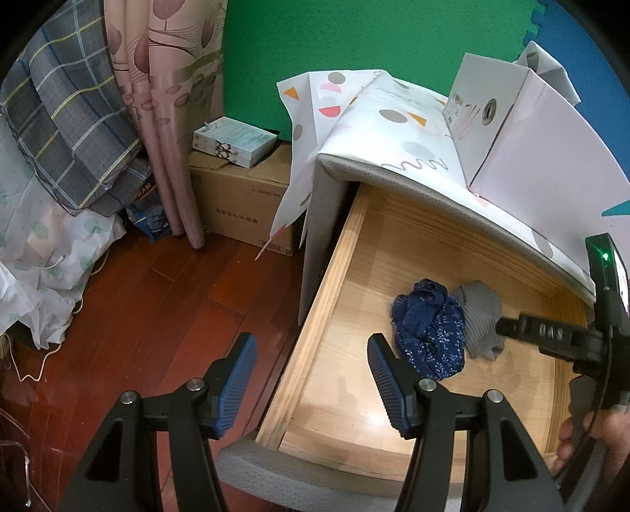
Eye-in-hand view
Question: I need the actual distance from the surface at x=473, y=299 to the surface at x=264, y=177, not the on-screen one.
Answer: 435 millimeters

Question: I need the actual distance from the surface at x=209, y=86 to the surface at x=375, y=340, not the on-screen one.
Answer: 596 millimeters

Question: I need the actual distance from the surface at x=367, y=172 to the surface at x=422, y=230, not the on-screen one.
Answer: 193 millimeters

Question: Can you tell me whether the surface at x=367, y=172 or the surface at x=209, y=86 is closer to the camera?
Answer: the surface at x=367, y=172

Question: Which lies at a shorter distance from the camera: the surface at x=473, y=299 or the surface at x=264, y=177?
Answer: the surface at x=473, y=299

